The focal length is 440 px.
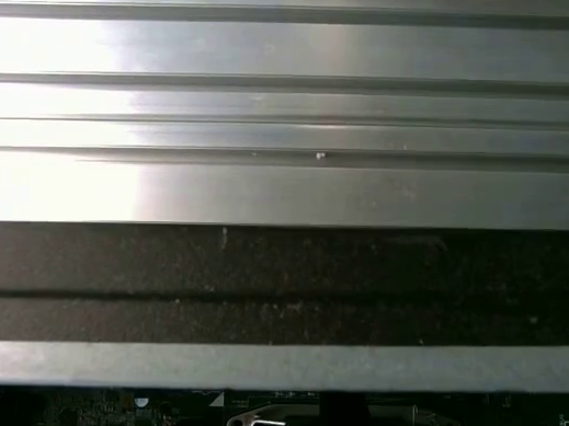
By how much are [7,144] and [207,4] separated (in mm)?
130

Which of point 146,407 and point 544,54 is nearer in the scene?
point 146,407

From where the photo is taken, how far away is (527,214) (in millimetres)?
222

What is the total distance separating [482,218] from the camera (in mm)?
223

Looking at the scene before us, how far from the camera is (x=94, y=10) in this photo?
24.4 cm

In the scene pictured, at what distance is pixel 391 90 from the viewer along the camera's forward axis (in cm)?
23.2

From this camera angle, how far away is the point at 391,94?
0.761ft

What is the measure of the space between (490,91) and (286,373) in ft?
0.752

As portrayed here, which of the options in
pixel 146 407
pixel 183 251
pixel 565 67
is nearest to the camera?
pixel 183 251

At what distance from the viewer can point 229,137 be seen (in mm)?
233

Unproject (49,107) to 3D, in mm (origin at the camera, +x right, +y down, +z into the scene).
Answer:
(-125, -56, 239)

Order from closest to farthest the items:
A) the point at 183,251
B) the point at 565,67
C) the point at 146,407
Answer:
the point at 183,251 < the point at 146,407 < the point at 565,67

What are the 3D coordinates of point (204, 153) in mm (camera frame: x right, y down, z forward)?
(-42, -31, 233)

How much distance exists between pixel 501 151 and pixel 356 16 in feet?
0.353

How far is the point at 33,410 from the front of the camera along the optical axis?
195 millimetres

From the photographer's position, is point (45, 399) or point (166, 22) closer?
point (45, 399)

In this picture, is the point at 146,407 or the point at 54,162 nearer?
the point at 146,407

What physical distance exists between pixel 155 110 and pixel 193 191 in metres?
0.048

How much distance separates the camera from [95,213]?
0.233 meters

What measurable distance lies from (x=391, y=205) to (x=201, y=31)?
0.458 ft

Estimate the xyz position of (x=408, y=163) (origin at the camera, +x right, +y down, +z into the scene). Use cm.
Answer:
(6.6, -2.6, 22.7)

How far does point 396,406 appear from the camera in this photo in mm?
185

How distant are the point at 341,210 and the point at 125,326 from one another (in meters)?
0.184
